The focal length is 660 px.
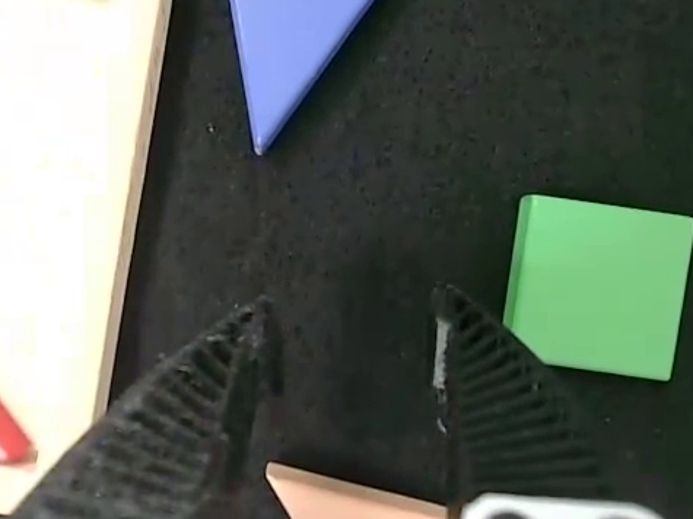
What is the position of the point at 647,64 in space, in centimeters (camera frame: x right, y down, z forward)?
(6.7, -4.3, 14.7)

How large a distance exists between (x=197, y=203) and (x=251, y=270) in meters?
0.019

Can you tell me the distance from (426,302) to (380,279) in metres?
0.012

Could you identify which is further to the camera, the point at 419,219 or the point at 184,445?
the point at 419,219

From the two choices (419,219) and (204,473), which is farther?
(419,219)

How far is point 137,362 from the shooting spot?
0.150 meters

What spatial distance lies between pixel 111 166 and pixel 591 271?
0.347 feet

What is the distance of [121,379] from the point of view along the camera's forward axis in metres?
0.150

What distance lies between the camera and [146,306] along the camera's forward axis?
0.489 feet

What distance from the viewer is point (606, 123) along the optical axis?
0.485 feet

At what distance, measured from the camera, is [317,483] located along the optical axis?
14.8 centimetres

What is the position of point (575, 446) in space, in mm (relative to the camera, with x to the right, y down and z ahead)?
(31, 25, 93)

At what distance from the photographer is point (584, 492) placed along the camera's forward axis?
0.085 m

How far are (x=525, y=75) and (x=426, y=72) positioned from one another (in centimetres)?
2.2

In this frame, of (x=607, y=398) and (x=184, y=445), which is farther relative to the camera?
(x=607, y=398)

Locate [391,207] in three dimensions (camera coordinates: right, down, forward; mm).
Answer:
(10, -12, 148)

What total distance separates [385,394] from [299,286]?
0.031 m

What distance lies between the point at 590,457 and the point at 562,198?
6.5 centimetres

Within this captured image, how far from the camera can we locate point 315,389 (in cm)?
15.0

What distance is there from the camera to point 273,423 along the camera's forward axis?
150 millimetres

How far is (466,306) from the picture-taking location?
0.124 metres
